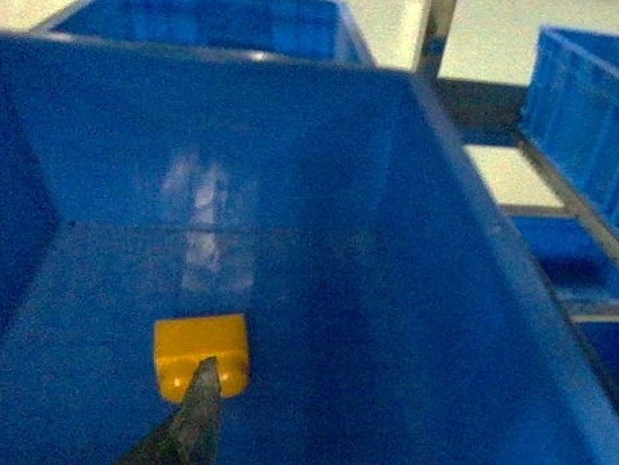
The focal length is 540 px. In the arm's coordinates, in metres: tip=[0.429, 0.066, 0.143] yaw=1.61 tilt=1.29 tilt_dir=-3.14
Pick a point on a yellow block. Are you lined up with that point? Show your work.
Yellow block: at (189, 341)
Spot straight below the gripper: below the image
Gap right in the image ~ -0.124 m
Gap up in the image ~ 0.188 m
Image right, in the arm's axes = (cos(yaw), sin(yaw)) = (cos(1.61), sin(1.61)) = (-0.039, 0.999)
Image up, in the arm's axes = (-sin(yaw), cos(yaw)) = (-0.999, -0.039)
Move = gap right * image right + gap up * image up = -0.124 * (-0.039, 0.999) + 0.188 * (-0.999, -0.039) = (-0.183, -0.131) m
New position = tip + move = (0.429, 0.066) + (-0.183, -0.131) = (0.246, -0.065) m
Distance to move = sqrt((-0.183)**2 + (-0.131)**2) = 0.225 m
Lined up (within 0.02 m)? 0.225 >= 0.02, so no
